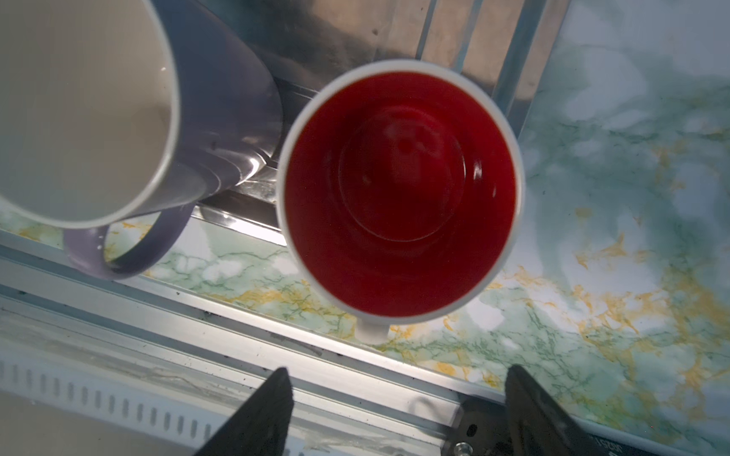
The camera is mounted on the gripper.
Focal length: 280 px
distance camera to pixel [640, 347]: 17.6cm
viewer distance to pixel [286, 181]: 9.6cm
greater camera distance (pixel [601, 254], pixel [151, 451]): pixel [151, 451]
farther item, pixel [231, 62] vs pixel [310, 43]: pixel [310, 43]
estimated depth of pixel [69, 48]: 12.9cm
